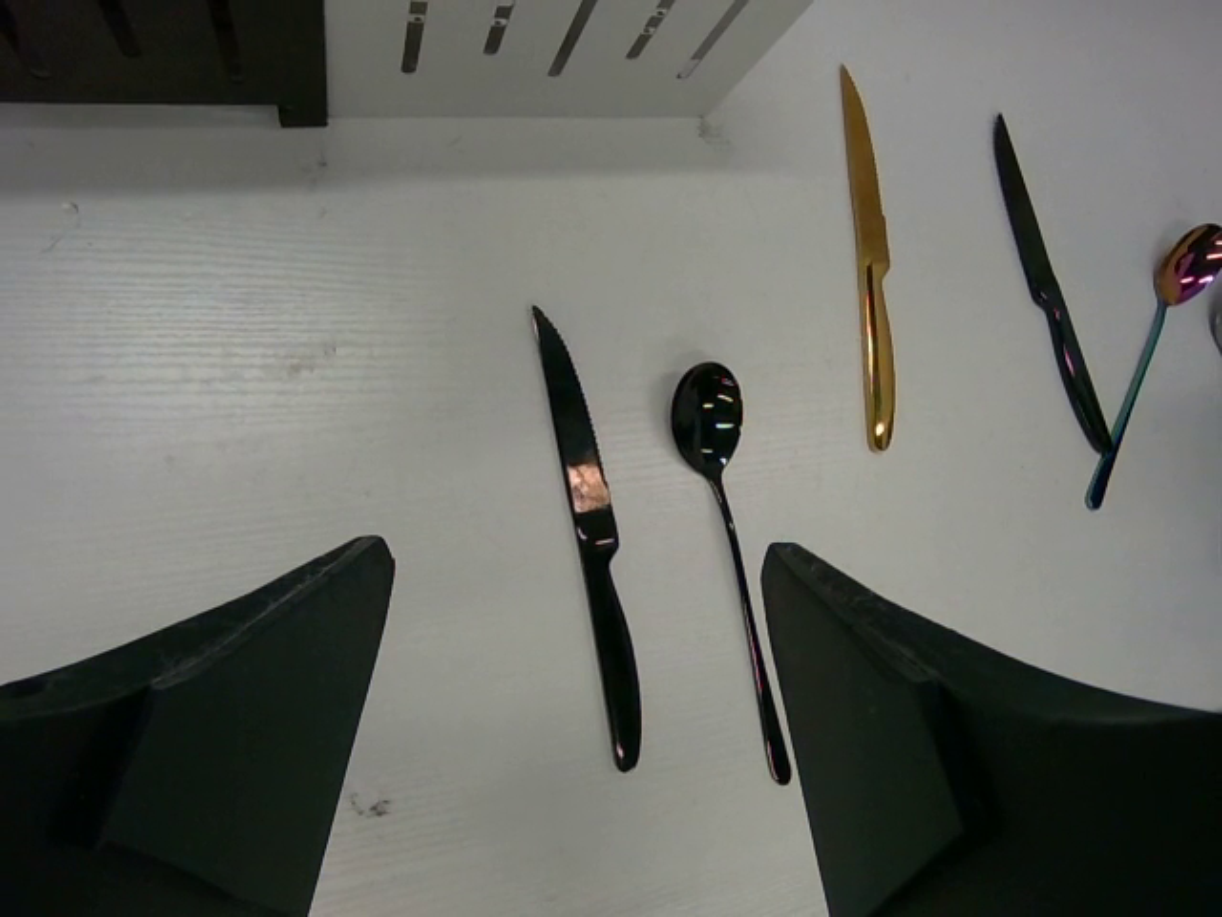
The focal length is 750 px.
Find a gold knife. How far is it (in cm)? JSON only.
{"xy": [873, 287], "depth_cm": 40.6}
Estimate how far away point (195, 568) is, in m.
0.292
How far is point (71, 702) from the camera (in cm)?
6.8
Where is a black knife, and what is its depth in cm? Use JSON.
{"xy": [583, 514], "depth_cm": 34.1}
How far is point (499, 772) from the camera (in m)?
0.324
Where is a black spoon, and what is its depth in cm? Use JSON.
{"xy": [707, 421], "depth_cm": 34.6}
